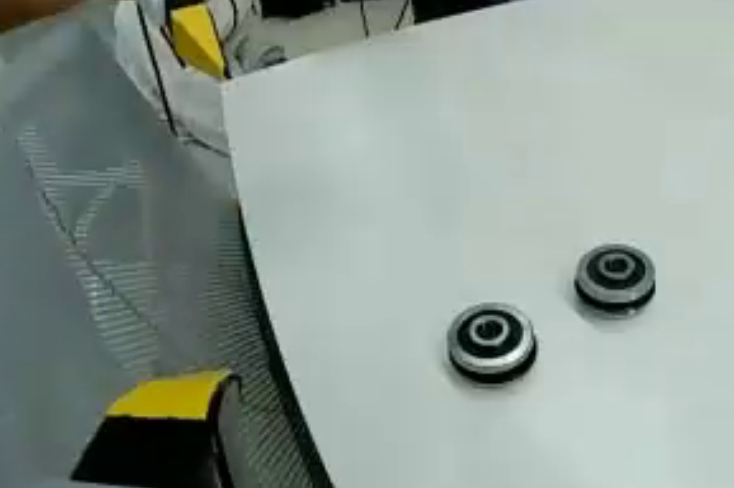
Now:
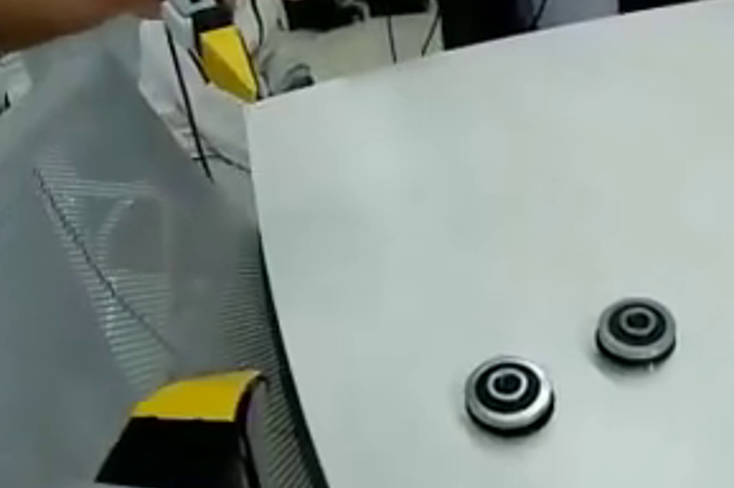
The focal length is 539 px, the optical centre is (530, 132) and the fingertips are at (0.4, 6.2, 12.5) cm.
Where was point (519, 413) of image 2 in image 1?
[501, 358]
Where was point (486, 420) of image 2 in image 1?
[468, 366]
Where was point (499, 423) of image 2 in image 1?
[481, 368]
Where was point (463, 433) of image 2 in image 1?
[446, 379]
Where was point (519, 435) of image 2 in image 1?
[502, 380]
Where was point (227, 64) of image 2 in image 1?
[197, 43]
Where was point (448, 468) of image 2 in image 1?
[432, 416]
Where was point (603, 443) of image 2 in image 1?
[586, 389]
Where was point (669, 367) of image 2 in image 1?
[649, 311]
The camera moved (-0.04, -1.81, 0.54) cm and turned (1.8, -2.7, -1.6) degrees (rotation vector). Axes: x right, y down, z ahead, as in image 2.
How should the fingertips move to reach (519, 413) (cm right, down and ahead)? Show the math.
Match in image 1: (501, 358)
Lens distortion: too large to triangulate
Depth ≈ 22.1 cm
Right of the camera ≈ -0.5 cm
Down from the camera ≈ 12.7 cm
Offset = (right, down, depth) - fingertips = (-0.5, 12.7, 22.1) - (0.4, 6.2, 12.5) = (-0.9, 6.5, 9.6) cm
Would the fingertips close on that exact spot? no
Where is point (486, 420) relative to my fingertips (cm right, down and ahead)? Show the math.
Match in image 1: (468, 366)
Lens distortion: too large to triangulate
Depth ≈ 21.9 cm
Right of the camera ≈ -2.0 cm
Down from the camera ≈ 13.1 cm
Offset = (right, down, depth) - fingertips = (-2.0, 13.1, 21.9) - (0.4, 6.2, 12.5) = (-2.4, 6.9, 9.4) cm
Would the fingertips close on that exact spot? no
